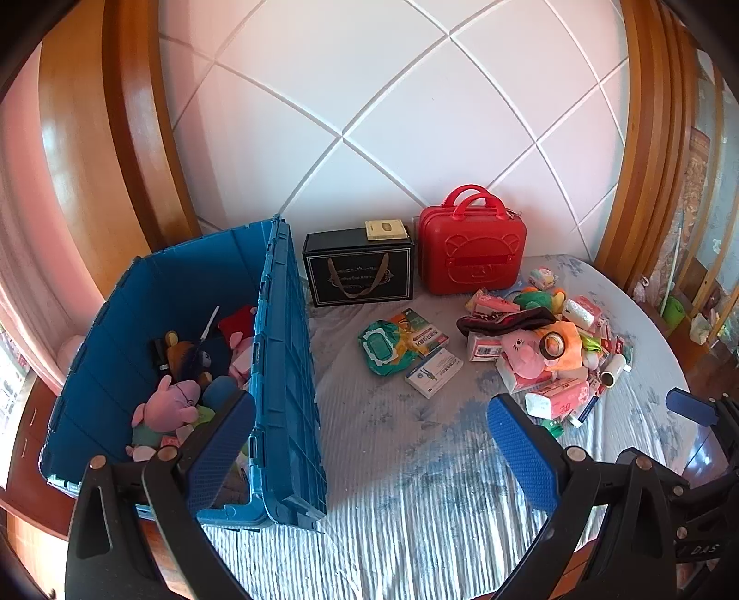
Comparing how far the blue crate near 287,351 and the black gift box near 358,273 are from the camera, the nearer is the blue crate.
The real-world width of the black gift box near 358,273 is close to 0.28 m.
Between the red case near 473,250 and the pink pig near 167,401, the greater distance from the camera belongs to the red case.
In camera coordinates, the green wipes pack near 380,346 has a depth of 0.64 m.
